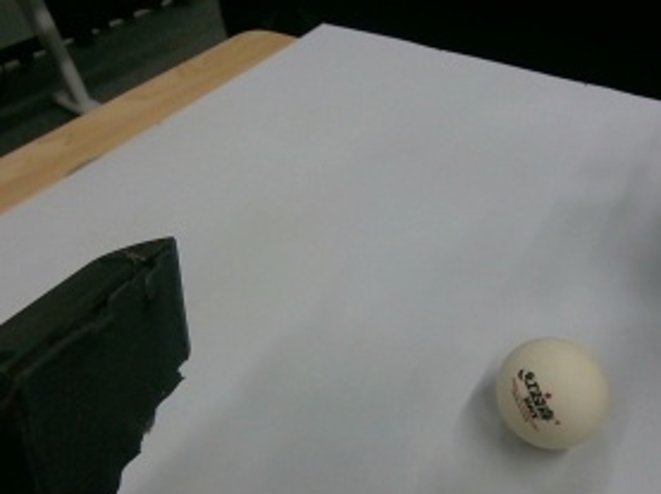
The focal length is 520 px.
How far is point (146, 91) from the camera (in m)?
0.450
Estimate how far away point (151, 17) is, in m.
2.146
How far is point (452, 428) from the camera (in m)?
0.205
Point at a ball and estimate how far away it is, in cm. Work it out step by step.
Location: (550, 392)
Edge pixels: (495, 393), (607, 393)
Span in the image = 607 - 495 = 112 px
Real span ≈ 3.8 cm
Depth = focal length × real span / span in the image = 520 × 3.8 / 112 = 17.6 cm
